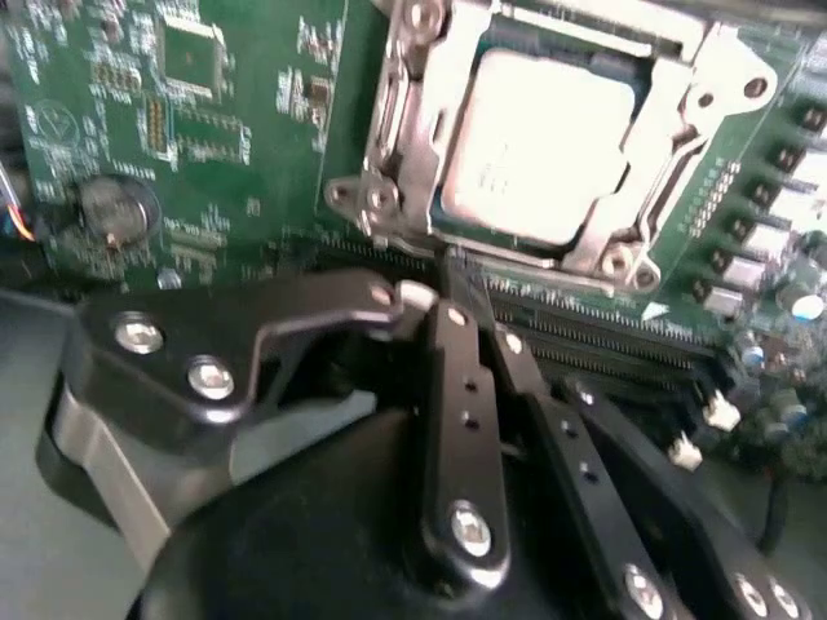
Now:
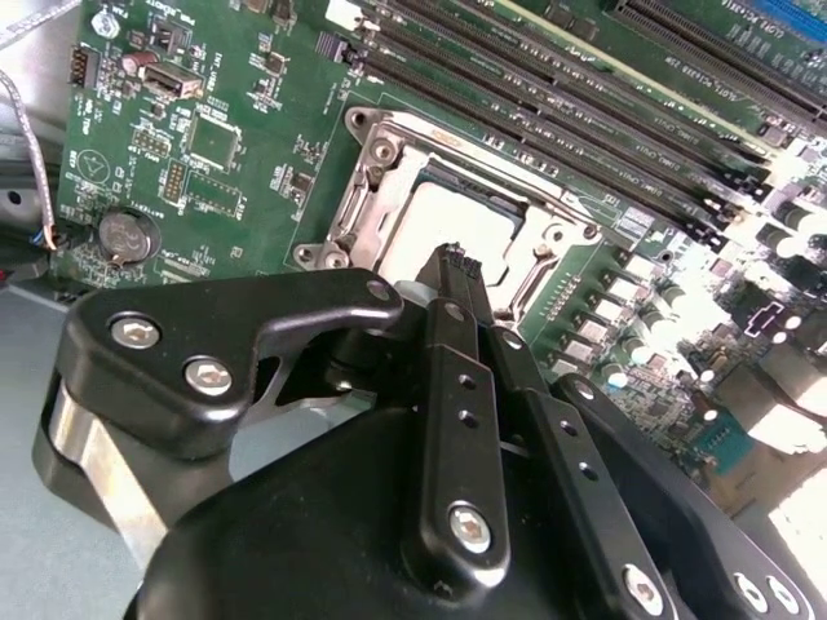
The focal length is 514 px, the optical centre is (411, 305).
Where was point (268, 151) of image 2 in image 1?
[264, 55]
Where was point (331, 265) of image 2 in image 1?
[373, 207]
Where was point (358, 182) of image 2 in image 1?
[393, 73]
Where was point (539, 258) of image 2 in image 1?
[676, 143]
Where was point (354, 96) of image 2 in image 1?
out of view
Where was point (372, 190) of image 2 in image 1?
[416, 80]
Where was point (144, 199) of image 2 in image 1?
[127, 157]
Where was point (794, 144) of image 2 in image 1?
out of view
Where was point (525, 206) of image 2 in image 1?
[649, 61]
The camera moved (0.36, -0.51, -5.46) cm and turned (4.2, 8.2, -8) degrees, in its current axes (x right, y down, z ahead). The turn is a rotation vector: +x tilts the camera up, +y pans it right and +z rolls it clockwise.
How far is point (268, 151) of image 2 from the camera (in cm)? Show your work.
Same point in image 1: (264, 55)
Lens distortion: small
With the camera's turn undone = (264, 55) rotated by (-4.2, -8.2, 8) degrees = (222, 66)
Parallax in y = 66 - 151 = -85 px
Pixels from centre = 66 - 305 = -239 px
Depth = (focal length * move down - pixels from centre * move ahead) / parallax = (514 * (-0.51) - (-239) * (-5.46)) / (-85) = (-262.14 - 1304.94) / (-85) = -1567.08 / (-85) = 18.4 cm
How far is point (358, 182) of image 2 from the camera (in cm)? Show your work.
Same point in image 1: (393, 73)
Lens distortion: small
With the camera's turn undone = (393, 73) rotated by (-4.2, -8.2, 8) degrees = (350, 109)
Parallax in y = 109 - 182 = -73 px
Pixels from centre = 109 - 305 = -196 px
Depth = (focal length * move down - pixels from centre * move ahead) / parallax = (514 * (-0.51) - (-196) * (-5.46)) / (-73) = (-262.14 - 1070.16) / (-73) = -1332.3 / (-73) = 18.3 cm
